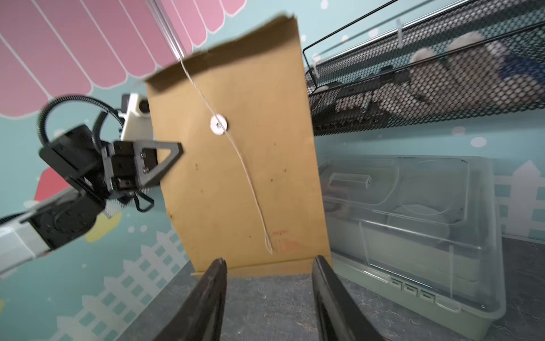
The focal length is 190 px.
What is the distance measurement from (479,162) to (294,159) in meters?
0.354

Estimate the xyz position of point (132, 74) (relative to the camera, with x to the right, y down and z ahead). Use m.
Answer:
(-0.449, -0.280, 0.630)

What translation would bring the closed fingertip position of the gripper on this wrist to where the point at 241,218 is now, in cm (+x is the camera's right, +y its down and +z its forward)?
(-3.5, 1.2, 14.4)

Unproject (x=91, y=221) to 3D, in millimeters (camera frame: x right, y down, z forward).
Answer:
(-246, 73, 265)

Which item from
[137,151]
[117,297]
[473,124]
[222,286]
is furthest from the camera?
[117,297]

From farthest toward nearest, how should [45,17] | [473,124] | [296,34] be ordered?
[45,17] → [473,124] → [296,34]

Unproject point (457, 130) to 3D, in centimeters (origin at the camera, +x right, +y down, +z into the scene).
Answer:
(38.5, -6.5, 38.7)

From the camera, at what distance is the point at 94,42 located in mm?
574

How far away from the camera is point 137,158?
0.250 meters

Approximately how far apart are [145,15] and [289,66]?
742mm

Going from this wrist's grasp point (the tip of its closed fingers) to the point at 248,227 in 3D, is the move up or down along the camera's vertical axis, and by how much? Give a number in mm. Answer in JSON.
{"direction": "down", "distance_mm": 22}

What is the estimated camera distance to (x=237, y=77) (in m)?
0.196

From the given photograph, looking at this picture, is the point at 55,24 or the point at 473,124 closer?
the point at 473,124

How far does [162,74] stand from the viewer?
0.719 feet

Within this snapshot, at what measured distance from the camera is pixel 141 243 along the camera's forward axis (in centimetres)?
68.6

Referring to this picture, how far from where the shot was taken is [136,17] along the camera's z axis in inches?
24.78

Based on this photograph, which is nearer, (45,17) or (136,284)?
(45,17)

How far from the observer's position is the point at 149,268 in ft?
2.326

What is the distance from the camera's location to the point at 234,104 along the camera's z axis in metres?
0.203

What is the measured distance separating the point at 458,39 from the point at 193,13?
71.9 centimetres

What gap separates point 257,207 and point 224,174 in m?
0.054

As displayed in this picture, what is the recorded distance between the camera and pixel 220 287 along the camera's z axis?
0.287 ft

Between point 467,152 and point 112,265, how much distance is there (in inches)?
38.36

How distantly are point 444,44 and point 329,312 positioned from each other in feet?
1.332

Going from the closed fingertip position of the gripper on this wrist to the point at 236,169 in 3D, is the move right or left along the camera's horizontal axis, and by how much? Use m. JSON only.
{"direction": "left", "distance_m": 0.037}

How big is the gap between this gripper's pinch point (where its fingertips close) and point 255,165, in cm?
12.8

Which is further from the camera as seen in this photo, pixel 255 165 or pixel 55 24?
pixel 55 24
